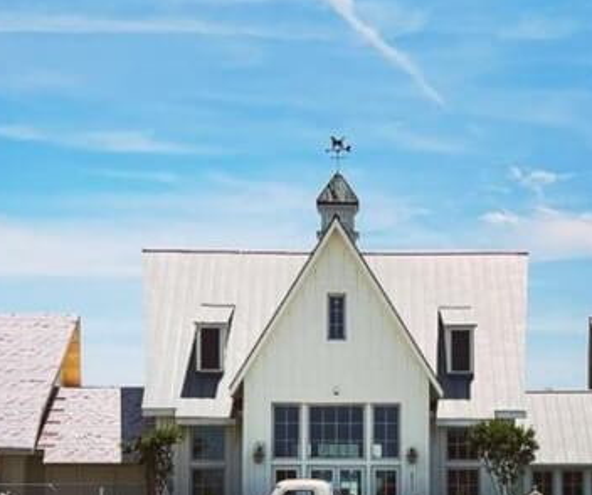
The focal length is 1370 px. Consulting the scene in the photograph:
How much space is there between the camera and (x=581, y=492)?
44010mm

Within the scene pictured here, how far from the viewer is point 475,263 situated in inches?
1942

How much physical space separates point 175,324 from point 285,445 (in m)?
7.22

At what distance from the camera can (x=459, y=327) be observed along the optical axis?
45.1 meters

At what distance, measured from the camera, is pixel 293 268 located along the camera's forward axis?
4876 centimetres

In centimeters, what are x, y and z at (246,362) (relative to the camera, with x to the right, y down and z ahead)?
(-149, 345, 4080)

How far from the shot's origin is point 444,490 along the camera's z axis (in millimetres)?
41794

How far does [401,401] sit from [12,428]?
12898 millimetres

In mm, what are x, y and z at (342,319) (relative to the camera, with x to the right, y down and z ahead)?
(1415, 2190, 41681)

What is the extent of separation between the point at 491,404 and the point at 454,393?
1.31 metres

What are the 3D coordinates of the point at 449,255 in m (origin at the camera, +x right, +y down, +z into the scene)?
(5.58, 0.29, 49.60)

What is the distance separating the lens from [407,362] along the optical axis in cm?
4142

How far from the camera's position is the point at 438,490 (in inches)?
1635

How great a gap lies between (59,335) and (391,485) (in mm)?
14991

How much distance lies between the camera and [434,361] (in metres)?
44.7

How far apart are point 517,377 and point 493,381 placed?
2.67ft

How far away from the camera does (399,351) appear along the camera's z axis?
41.5 m
